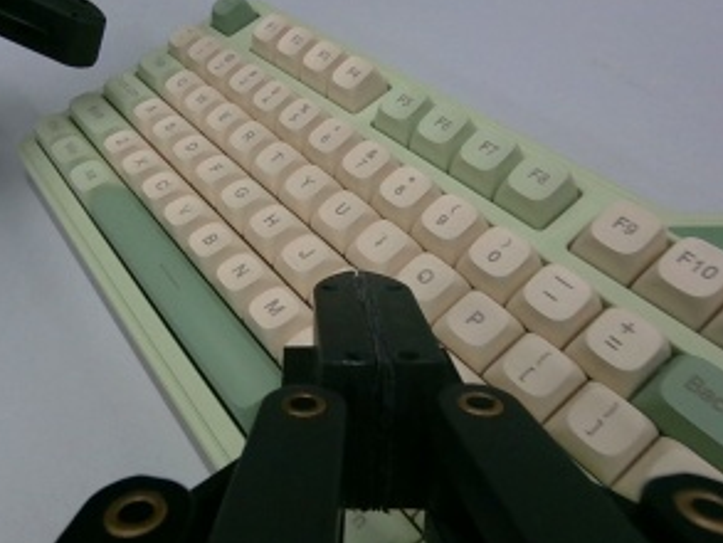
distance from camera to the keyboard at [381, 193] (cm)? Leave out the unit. 17.4
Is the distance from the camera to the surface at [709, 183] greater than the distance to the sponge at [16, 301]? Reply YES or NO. not in the image
